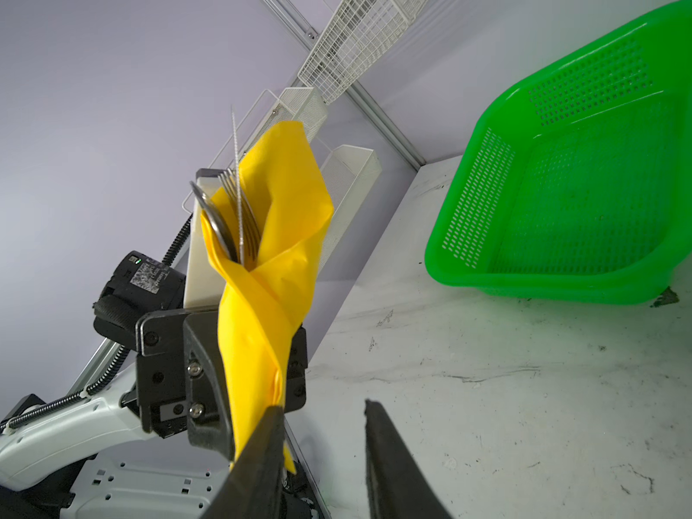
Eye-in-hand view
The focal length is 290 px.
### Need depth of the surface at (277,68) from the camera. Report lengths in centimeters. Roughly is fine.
66 centimeters

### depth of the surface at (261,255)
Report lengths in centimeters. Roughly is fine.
11 centimeters

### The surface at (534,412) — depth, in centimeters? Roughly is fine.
34 centimeters

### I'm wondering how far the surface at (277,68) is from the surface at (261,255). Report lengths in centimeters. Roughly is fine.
70 centimeters

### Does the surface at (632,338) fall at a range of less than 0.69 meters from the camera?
yes

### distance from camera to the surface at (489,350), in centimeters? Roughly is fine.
42 centimeters

